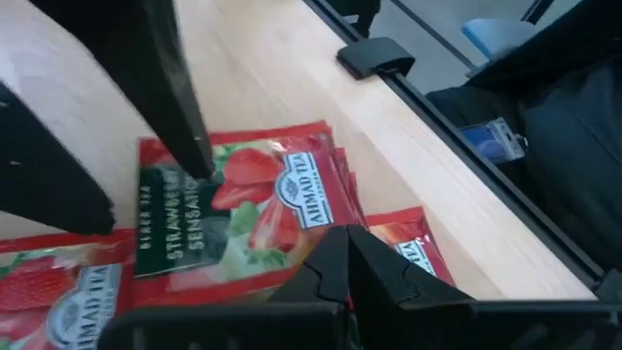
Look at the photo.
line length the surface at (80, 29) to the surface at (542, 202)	55.7 cm
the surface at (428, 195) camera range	16.5 cm
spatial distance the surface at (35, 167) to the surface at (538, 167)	55.6 cm
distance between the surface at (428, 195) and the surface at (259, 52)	13.5 cm
